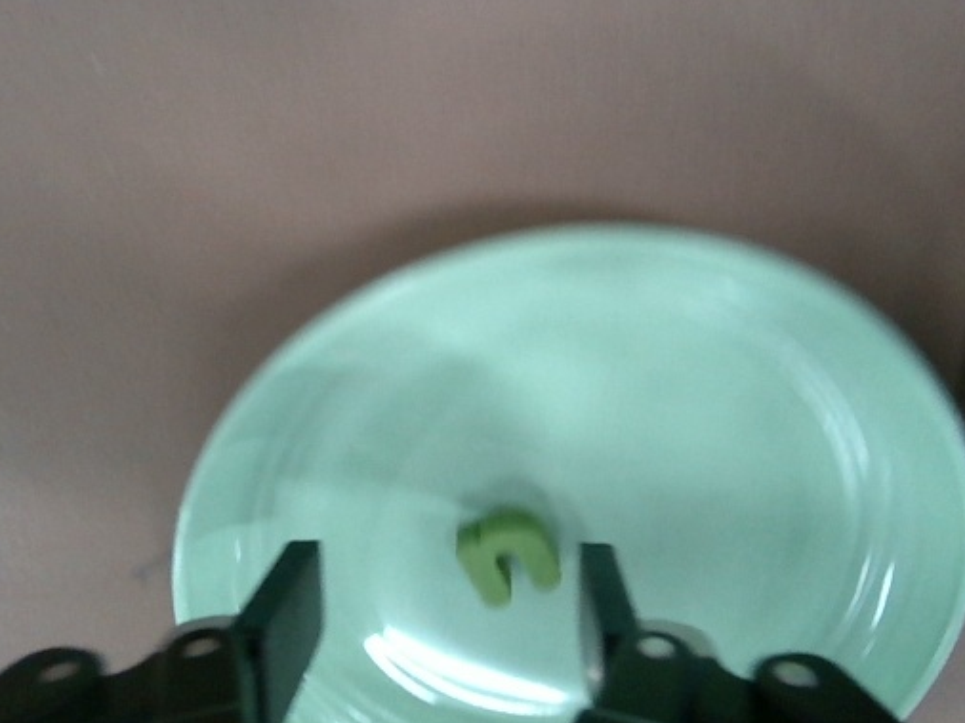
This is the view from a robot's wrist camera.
The distance separating the small green letter from the fingertips is 3.8 cm.
